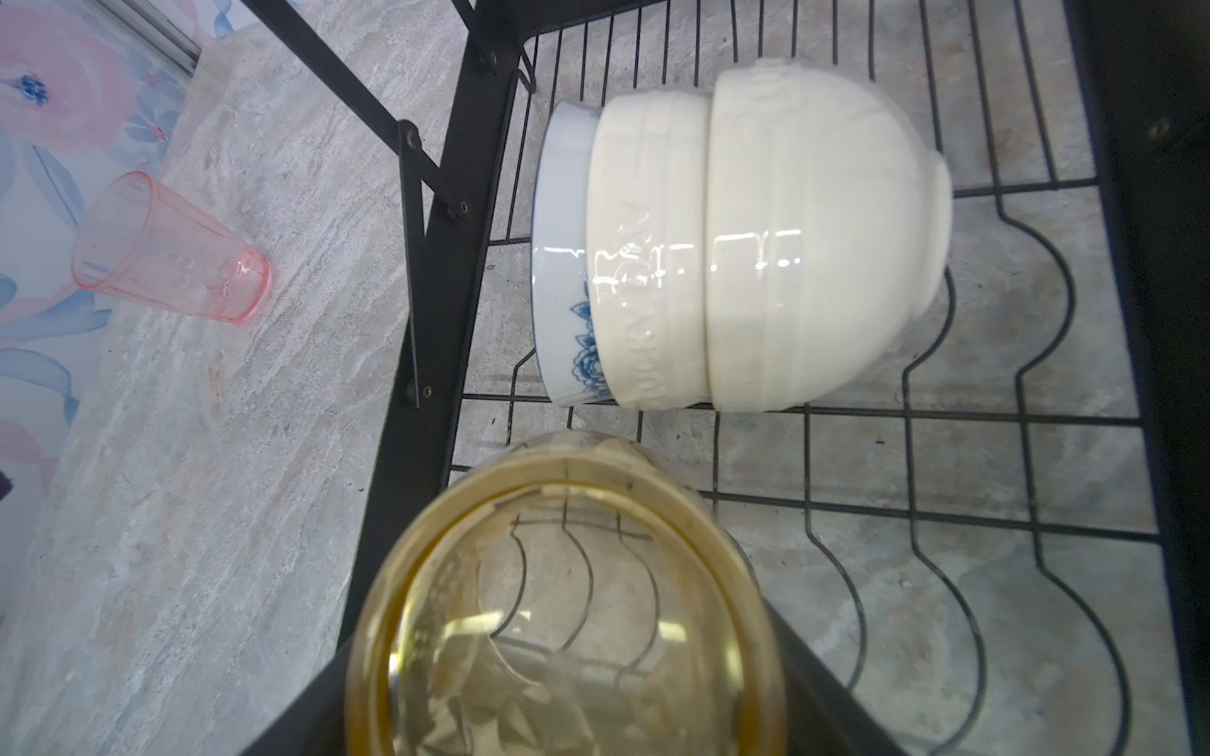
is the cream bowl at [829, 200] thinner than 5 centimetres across No.
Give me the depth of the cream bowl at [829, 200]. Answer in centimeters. Looks like 10.8 centimetres.
